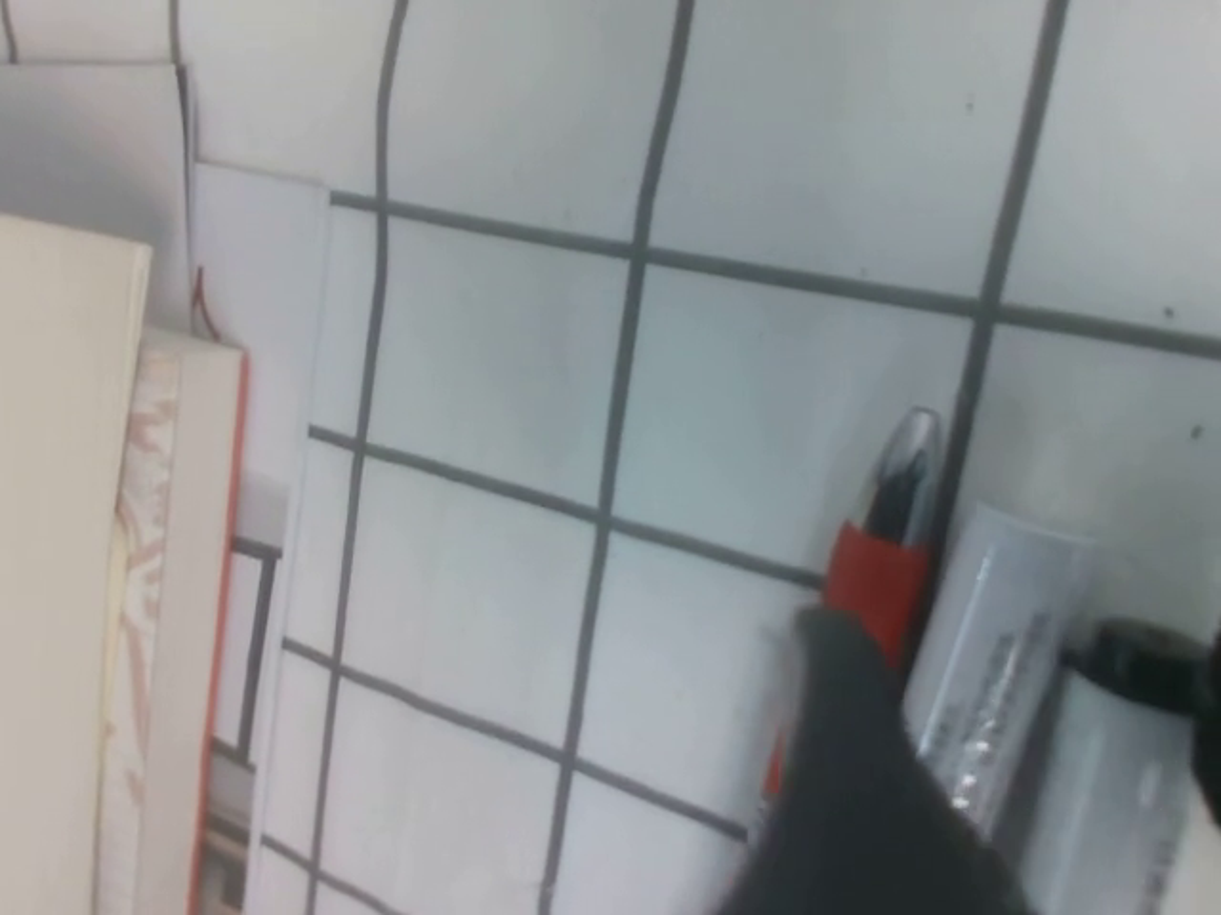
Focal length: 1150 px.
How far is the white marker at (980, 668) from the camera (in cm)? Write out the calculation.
Actual size ≈ 1.4 cm
Edge pixels: (934, 653), (1044, 690)
Size in pixels = √((1044 - 934)² + (690 - 653)²) = 116 px
Depth = focal length · actual size / size in pixels = 1150 · 1.4 / 116 = 13.9 cm
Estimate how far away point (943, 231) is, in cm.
14.6
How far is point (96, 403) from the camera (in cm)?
18.4
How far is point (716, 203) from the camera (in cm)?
16.0
